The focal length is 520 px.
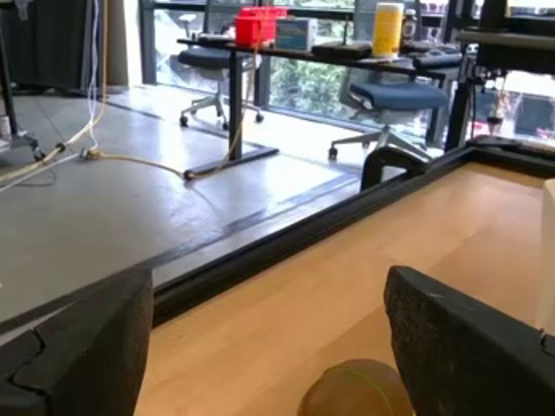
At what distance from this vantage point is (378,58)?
218.8 cm

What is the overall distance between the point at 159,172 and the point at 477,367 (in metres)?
3.011

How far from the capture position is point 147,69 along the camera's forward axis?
15.512ft

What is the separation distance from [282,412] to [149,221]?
215.9 centimetres

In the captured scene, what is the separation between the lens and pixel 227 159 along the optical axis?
10.324ft

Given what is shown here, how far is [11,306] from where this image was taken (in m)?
1.690

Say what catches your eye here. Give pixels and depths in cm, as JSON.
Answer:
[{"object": "brown kiwi", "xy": [357, 410], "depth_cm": 26.5}]

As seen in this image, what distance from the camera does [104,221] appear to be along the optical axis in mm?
2351

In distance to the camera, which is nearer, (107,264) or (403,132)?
(107,264)

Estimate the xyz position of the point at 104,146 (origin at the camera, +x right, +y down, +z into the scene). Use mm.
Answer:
(-1138, -405, 3308)

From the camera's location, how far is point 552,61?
1037 mm

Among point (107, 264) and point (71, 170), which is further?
point (71, 170)

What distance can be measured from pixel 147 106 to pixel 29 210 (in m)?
2.091

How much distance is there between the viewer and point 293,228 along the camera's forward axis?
0.507 meters

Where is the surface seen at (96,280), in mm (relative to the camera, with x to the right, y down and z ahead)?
(-678, 273, 1883)

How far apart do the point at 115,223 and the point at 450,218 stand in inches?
78.25

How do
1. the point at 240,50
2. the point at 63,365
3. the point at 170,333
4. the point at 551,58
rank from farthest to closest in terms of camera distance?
the point at 240,50
the point at 551,58
the point at 170,333
the point at 63,365

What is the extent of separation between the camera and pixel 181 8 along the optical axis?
436.5 cm
